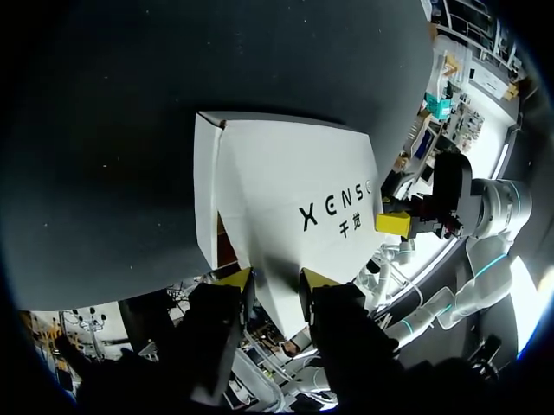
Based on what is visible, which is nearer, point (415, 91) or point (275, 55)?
point (275, 55)

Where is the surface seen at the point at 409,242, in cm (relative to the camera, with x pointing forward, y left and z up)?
(115.1, -103.7, -31.0)

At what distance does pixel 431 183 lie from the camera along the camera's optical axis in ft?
10.20

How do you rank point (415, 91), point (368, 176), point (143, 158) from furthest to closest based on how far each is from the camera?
point (415, 91), point (368, 176), point (143, 158)

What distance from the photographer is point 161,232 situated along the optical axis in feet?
0.48

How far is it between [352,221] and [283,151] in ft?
0.37

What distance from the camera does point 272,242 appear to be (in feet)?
0.37

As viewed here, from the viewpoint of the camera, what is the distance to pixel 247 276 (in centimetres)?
10.2

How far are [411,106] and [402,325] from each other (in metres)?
0.68

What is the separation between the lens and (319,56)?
5.15 inches

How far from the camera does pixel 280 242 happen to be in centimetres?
11.7

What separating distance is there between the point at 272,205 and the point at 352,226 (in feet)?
0.36

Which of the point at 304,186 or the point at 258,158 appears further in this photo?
the point at 304,186

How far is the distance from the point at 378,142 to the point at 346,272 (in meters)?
0.30

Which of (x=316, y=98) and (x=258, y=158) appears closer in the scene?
(x=258, y=158)

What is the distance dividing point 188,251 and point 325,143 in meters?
0.18

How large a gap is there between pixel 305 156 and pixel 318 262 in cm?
8.6

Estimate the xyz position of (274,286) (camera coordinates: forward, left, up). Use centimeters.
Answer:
(11.5, 0.3, -5.6)

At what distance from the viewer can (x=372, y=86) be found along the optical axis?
0.21m

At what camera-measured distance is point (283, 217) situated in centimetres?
11.9

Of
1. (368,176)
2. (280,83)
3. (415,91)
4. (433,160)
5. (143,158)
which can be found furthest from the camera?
(433,160)

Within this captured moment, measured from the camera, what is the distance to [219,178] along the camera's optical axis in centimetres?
10.5

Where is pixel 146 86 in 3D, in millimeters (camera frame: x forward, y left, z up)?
(72, 80, 72)
